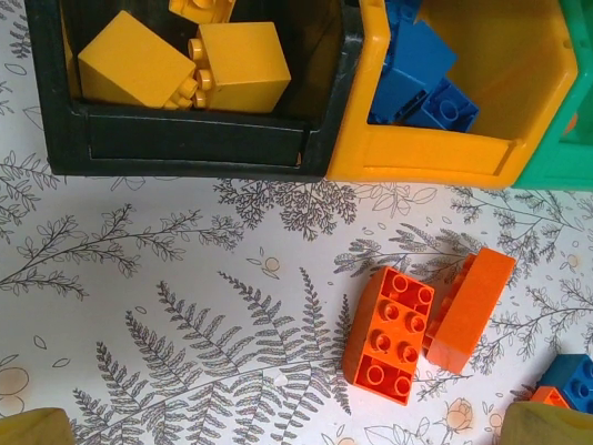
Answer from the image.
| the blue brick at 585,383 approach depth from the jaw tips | 12.8 centimetres |
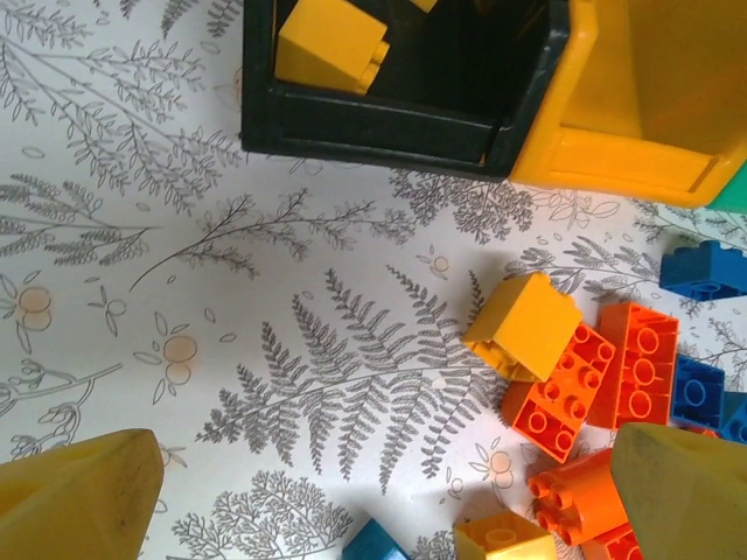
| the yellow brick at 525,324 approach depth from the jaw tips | 10.1 centimetres |
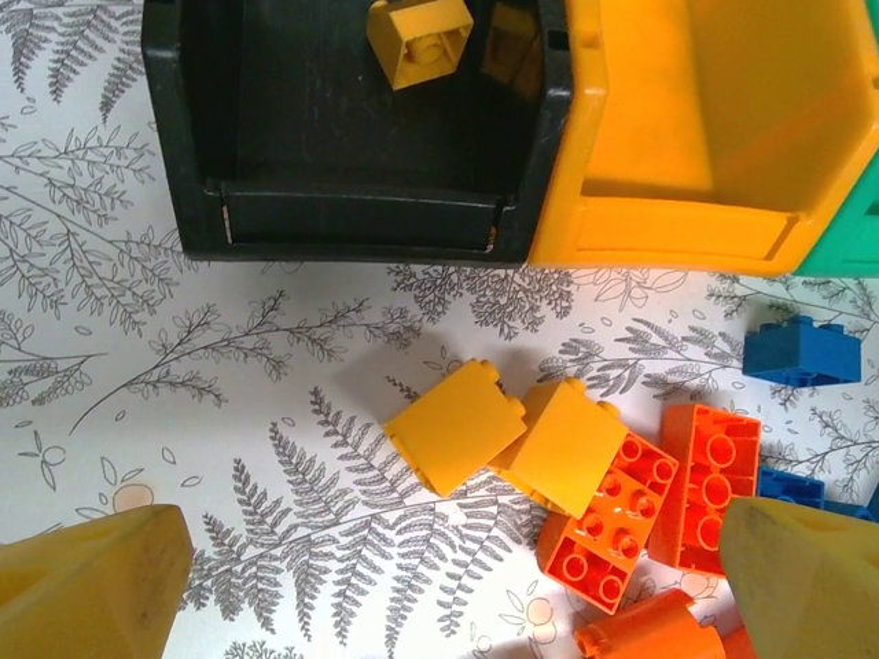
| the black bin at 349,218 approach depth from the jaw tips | 10.9 centimetres |
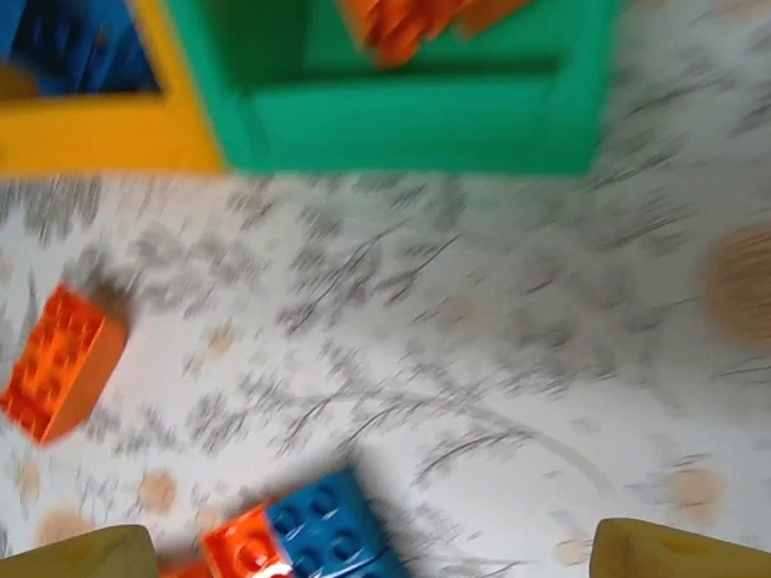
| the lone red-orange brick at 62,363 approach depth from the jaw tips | 13.5 centimetres |
